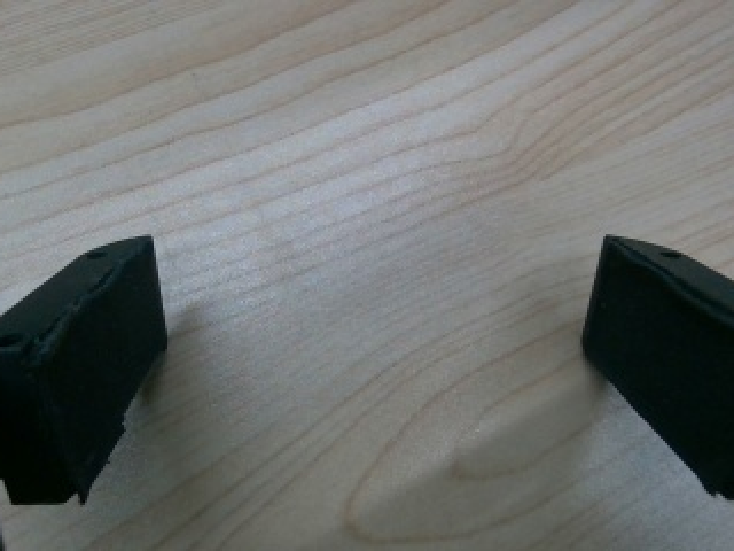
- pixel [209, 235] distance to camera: 0.109m
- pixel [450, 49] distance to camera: 0.134m
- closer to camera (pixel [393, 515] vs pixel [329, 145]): pixel [393, 515]
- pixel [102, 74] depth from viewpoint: 0.124m
